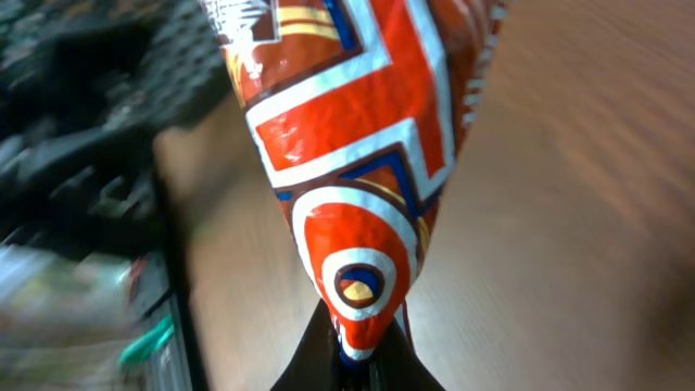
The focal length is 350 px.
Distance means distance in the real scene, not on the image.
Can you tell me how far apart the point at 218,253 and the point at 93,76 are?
0.216 metres

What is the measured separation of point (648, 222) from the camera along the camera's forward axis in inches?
8.25

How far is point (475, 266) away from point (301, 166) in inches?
9.04

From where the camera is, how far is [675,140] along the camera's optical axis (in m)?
0.214

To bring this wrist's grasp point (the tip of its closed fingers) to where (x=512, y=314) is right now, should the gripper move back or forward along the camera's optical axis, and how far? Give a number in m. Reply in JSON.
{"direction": "forward", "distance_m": 0.138}

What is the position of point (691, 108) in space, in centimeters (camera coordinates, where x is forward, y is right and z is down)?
(21.5, 21.4, -5.3)

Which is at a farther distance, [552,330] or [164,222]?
[164,222]

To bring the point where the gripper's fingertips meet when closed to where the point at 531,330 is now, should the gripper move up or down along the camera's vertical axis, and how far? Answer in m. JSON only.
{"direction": "down", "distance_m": 0.053}

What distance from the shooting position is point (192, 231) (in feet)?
1.478

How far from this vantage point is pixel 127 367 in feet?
1.346

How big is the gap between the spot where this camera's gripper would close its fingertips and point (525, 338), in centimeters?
18.5

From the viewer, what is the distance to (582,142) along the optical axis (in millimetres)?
241

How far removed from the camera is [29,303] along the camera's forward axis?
1.300 meters

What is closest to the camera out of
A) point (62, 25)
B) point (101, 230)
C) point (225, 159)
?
point (62, 25)

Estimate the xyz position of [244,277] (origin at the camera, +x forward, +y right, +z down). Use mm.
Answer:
(378, -107, 90)

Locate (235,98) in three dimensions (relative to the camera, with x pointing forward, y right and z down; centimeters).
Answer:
(48.8, -15.1, -13.3)

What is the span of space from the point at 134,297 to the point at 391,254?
0.469 metres

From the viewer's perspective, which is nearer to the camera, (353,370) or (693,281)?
(353,370)

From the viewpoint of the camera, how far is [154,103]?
17.92 inches

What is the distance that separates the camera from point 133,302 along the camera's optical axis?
1.397 feet

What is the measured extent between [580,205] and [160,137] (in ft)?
1.895

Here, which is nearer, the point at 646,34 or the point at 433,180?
the point at 433,180

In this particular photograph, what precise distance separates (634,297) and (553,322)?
0.046 meters

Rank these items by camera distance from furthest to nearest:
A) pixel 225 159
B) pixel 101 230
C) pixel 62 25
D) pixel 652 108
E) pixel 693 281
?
1. pixel 225 159
2. pixel 101 230
3. pixel 62 25
4. pixel 652 108
5. pixel 693 281

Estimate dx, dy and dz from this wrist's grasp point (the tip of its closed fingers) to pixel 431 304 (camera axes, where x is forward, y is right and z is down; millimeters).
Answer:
(168, 66, 48)

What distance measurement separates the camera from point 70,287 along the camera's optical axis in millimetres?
1413

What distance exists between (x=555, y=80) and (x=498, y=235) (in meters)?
0.125
